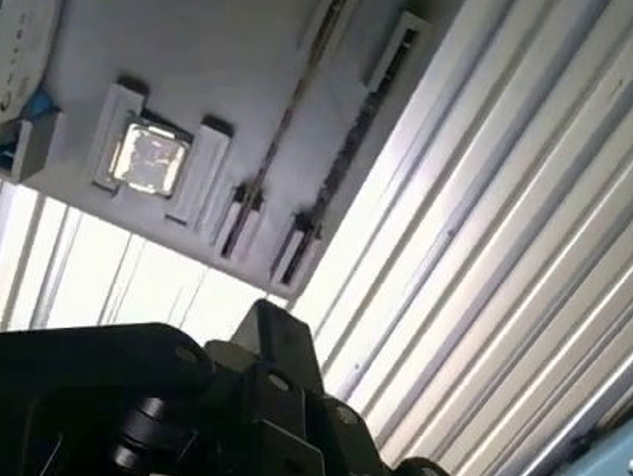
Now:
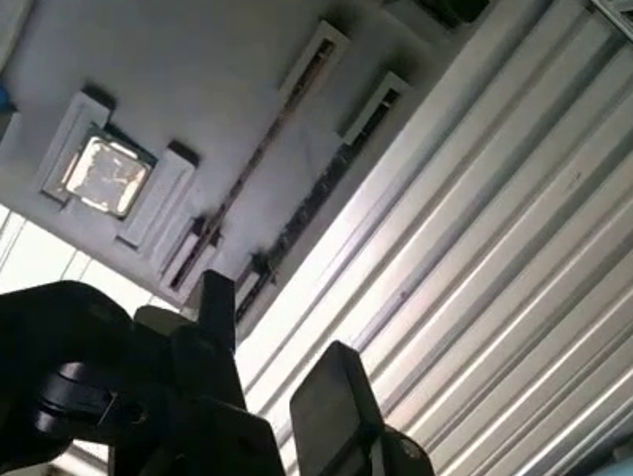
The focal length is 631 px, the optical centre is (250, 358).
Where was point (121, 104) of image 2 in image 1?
[154, 89]
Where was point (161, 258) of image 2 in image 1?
[210, 230]
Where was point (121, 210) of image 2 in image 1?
[167, 190]
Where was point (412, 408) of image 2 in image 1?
[474, 344]
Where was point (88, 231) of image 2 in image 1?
[139, 214]
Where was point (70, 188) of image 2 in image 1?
[118, 176]
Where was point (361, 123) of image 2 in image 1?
[384, 67]
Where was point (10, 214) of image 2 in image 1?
[67, 208]
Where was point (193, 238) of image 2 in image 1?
[236, 205]
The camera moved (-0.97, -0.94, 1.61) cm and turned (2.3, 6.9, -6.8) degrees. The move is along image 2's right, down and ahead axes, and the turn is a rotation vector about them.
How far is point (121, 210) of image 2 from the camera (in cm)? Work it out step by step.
Match in image 1: (167, 190)
Lens distortion: small
Corrected for the turn = (167, 190) rotated by (-2.3, -6.9, 6.8) degrees = (109, 200)
Disparity in x = 109 - 121 = -12 px
Pixels from centre = 109 - 250 = -141 px
Depth = (focal length · move right - pixels from centre · move ahead) / disparity = (631 · (-0.97) - (-141) · 1.61) / (-12) = (-612.07 - (-227.01)) / (-12) = -385.06 / (-12) = 32.1 cm
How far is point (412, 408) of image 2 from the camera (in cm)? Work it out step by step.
Match in image 1: (474, 344)
Lens distortion: small
Corrected for the turn = (474, 344) rotated by (-2.3, -6.9, 6.8) degrees = (390, 391)
Disparity in x = 390 - 412 = -22 px
Pixels from centre = 390 - 250 = 140 px
Depth = (focal length · move right - pixels from centre · move ahead) / disparity = (631 · (-0.97) - 140 · 1.61) / (-22) = (-612.07 - 225.4) / (-22) = -837.47 / (-22) = 38.1 cm
